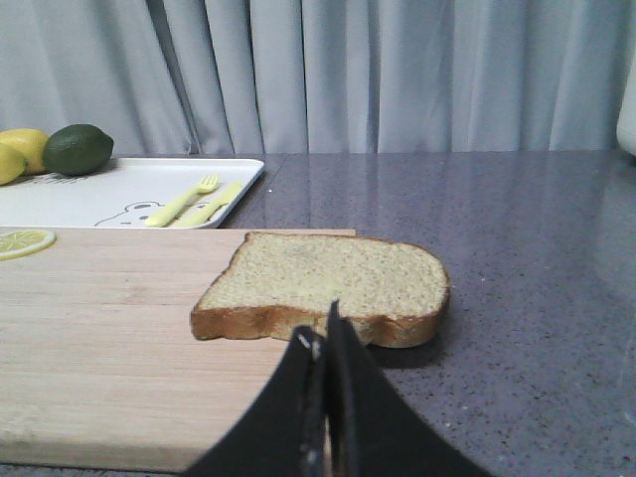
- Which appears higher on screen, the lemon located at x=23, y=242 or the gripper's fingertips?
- the lemon located at x=23, y=242
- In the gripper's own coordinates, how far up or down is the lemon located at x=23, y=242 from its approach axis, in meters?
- 0.082 m down
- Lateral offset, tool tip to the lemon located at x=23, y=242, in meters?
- 0.242 m left
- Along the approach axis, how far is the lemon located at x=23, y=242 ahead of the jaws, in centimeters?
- 27.2 cm
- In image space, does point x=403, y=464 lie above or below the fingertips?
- below
